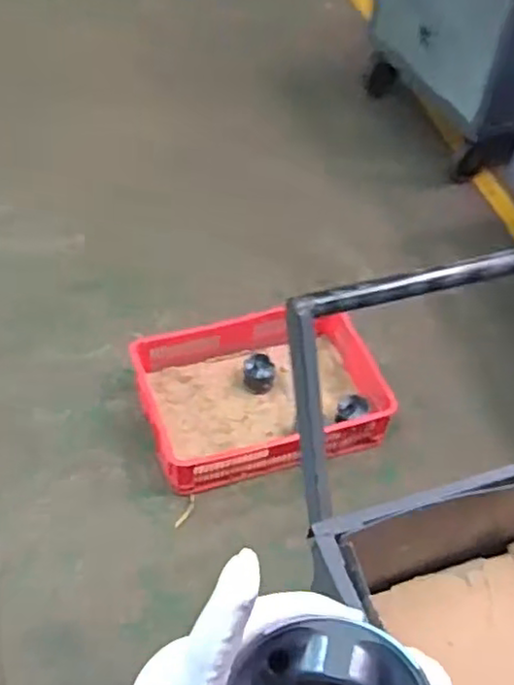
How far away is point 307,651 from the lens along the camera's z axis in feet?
0.866

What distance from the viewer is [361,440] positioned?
66.07 inches

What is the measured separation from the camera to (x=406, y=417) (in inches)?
74.59

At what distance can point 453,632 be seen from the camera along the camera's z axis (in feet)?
3.544

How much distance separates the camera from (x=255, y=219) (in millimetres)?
2410

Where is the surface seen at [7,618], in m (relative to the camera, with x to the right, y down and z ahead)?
(-0.572, 0.625, 1.409)

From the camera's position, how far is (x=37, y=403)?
1.913 meters

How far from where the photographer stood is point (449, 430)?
6.183ft

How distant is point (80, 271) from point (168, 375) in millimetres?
540

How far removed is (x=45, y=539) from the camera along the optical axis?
5.083ft

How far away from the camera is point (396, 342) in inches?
77.11

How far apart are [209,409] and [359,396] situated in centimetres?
40.0

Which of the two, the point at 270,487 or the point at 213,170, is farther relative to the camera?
the point at 213,170

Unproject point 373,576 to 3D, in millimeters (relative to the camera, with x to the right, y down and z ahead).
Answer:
(202, 403, 1087)

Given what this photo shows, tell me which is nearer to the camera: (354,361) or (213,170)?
(354,361)

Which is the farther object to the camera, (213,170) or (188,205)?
(213,170)

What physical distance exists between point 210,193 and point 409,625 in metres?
1.865

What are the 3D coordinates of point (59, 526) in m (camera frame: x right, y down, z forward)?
(-0.490, 0.455, 1.582)

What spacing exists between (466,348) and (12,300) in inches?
53.80

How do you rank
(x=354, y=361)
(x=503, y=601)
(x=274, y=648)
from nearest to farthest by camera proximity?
(x=274, y=648)
(x=503, y=601)
(x=354, y=361)

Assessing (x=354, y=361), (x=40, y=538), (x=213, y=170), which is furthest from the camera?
(x=213, y=170)

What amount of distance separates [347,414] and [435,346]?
0.397 meters

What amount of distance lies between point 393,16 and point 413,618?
2.070 meters
